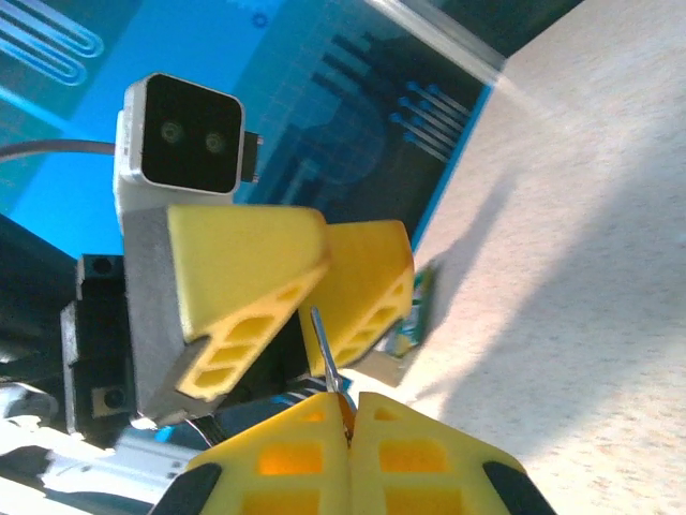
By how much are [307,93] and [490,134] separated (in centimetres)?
33.3

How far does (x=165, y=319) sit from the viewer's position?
100 millimetres

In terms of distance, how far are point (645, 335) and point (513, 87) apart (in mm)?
543

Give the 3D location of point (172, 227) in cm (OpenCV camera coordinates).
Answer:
(-4.1, -0.8, 9.9)

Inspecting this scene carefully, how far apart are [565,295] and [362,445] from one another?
1.142ft

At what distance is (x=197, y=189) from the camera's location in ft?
0.558

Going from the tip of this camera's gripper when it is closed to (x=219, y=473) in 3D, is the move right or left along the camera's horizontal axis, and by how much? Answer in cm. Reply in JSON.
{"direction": "left", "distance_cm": 2.0}

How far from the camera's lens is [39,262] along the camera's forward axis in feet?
0.614

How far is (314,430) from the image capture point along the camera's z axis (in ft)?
0.243

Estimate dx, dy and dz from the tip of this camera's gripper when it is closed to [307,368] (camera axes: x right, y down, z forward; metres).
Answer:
(-0.015, 0.005, 0.064)

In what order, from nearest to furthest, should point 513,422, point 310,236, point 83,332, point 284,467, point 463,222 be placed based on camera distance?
point 284,467
point 310,236
point 83,332
point 513,422
point 463,222

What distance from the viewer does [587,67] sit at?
1.673 feet

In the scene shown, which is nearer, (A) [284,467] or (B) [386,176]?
(A) [284,467]

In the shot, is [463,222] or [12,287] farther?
[463,222]

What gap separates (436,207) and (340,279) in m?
0.635

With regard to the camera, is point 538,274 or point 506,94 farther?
point 506,94

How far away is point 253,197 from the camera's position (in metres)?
0.741

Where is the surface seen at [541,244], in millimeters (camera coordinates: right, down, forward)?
(201, -18, 426)

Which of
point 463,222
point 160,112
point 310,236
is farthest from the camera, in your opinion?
point 463,222

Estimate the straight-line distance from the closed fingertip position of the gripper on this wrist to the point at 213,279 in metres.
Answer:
0.044

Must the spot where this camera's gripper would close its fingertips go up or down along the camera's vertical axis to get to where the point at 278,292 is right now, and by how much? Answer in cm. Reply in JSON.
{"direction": "up", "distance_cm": 2.8}

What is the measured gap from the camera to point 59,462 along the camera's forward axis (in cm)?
39.0

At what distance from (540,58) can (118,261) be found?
2.333 ft

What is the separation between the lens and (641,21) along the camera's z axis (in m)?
0.455

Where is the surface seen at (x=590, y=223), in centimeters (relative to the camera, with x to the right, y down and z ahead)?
(22.2, -3.4, 37.6)

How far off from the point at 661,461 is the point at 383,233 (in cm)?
23.1

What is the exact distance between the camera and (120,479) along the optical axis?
395 mm
